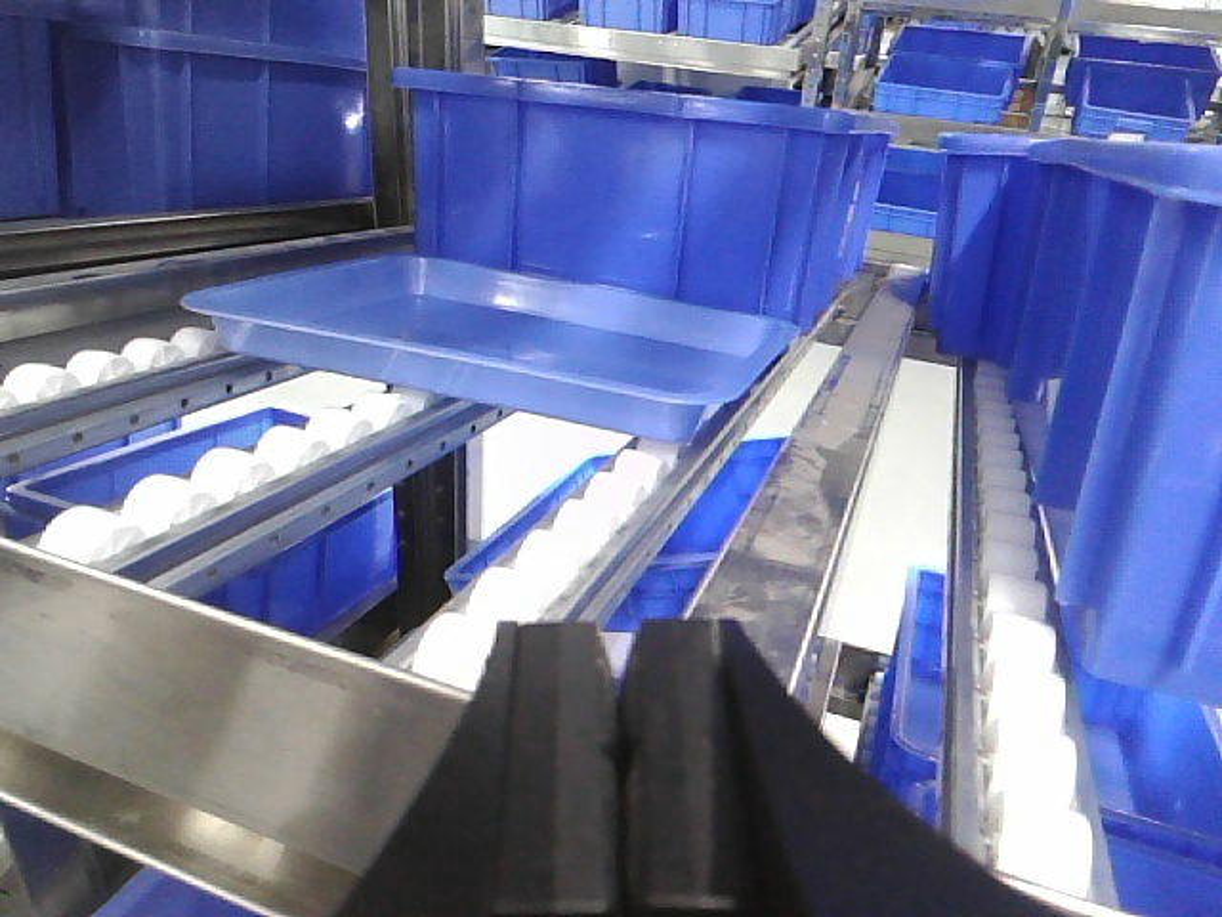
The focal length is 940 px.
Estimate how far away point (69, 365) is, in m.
0.51
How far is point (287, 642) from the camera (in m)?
0.26
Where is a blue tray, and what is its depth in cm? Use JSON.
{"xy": [608, 358], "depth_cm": 65.3}
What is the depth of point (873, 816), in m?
0.07
